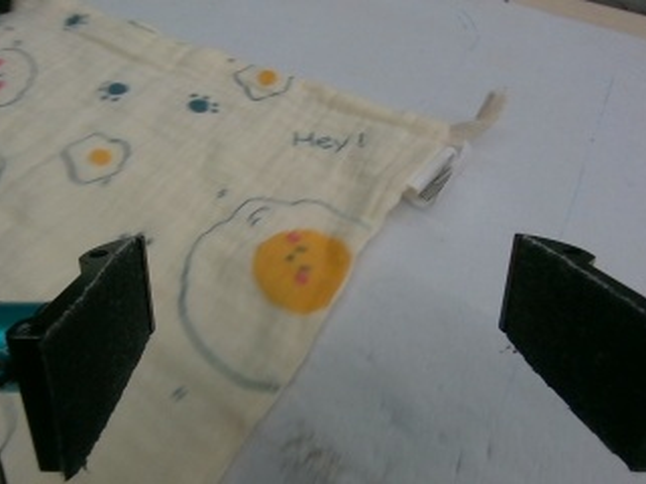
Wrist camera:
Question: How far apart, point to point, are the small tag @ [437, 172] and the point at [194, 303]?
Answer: 11.5 cm

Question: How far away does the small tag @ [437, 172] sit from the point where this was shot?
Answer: 19.3 cm

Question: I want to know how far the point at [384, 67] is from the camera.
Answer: 23.6 cm

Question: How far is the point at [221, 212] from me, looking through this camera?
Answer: 17.3 cm

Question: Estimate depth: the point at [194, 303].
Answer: 15.0 cm

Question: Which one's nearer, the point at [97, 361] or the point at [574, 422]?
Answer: The point at [97, 361]

